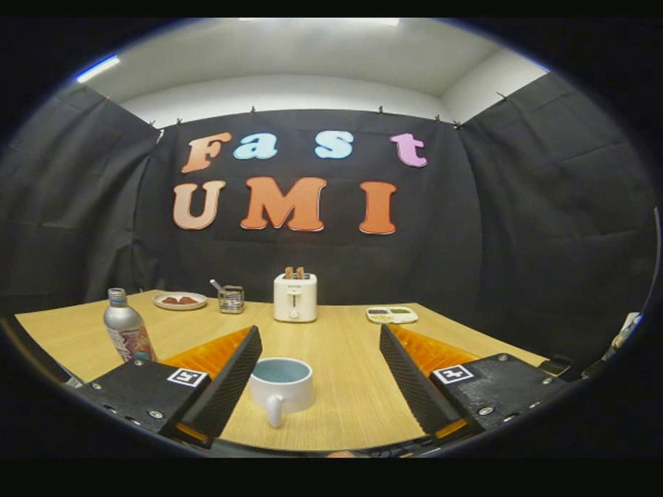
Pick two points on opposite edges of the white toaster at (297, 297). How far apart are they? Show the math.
Real size ≈ 12.0 cm
Edges: (274, 297), (316, 297)
Apparent size = 316 - 274 = 42 px
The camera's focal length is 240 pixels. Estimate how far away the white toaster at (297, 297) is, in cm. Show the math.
Depth = focal length * real size / apparent size = 240 * 12.0 / 42 = 68.6 cm
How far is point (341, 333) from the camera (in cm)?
56.3
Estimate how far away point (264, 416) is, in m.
0.213
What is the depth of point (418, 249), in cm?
91.7
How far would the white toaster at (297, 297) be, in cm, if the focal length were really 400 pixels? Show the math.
Depth = focal length * real size / apparent size = 400 * 12.0 / 42 = 114.3 cm
